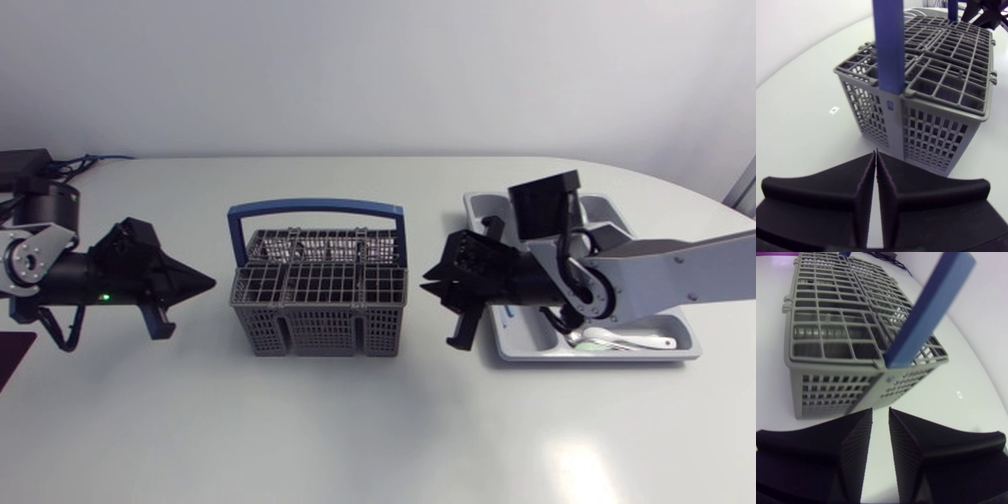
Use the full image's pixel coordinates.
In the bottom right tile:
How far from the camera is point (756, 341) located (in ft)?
0.61

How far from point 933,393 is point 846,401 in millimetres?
201

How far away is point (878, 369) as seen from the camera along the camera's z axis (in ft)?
0.35

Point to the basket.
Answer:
(847, 336)

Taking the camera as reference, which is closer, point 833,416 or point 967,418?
point 833,416

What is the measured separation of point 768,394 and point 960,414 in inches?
13.58

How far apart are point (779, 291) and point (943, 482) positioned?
39.7cm

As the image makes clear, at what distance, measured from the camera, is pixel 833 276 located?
0.14 meters

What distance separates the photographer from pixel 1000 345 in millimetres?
450

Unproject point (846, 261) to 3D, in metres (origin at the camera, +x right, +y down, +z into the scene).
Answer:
(-0.053, -0.173, 0.187)

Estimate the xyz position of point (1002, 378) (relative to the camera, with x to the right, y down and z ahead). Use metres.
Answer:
(0.438, 0.007, 0.458)

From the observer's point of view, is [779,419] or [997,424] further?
[997,424]

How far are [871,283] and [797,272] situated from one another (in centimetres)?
9.2

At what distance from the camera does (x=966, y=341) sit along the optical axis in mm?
569

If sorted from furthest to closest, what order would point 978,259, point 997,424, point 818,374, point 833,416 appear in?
point 978,259 → point 997,424 → point 833,416 → point 818,374

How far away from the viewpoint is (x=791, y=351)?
80 mm

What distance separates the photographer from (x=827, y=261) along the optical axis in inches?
6.46

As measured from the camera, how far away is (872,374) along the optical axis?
112mm
